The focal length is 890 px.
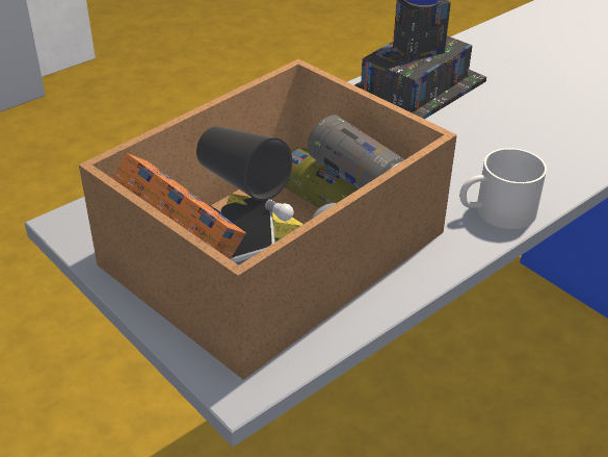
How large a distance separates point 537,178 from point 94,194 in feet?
2.118

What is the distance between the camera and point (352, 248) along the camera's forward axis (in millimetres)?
1127

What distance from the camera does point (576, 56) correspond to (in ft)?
5.677

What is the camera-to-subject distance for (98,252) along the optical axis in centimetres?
121.5

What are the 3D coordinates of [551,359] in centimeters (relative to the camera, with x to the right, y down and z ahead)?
(64.0, 33.9, 228.5)

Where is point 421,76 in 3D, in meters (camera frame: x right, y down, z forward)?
(0.200, -0.259, 1.511)

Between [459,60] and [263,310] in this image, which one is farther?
[459,60]

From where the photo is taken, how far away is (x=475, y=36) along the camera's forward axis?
1.791m

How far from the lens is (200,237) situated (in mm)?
1046

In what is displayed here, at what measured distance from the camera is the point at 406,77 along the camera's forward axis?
4.955 ft

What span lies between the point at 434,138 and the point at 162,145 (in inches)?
14.64

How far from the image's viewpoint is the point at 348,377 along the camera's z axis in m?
2.232

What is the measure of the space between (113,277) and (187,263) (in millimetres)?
215

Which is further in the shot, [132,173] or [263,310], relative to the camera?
[132,173]

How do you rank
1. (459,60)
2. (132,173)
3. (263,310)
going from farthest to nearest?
(459,60) > (132,173) > (263,310)

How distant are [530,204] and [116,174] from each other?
0.591m

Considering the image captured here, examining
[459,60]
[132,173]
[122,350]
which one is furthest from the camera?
[122,350]

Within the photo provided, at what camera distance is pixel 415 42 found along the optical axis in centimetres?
152.9

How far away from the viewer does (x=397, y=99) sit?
1549 mm

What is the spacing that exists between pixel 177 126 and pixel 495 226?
488 millimetres

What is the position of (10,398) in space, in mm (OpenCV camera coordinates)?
(-718, 415, 2171)

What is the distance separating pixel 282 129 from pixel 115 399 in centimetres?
106.1
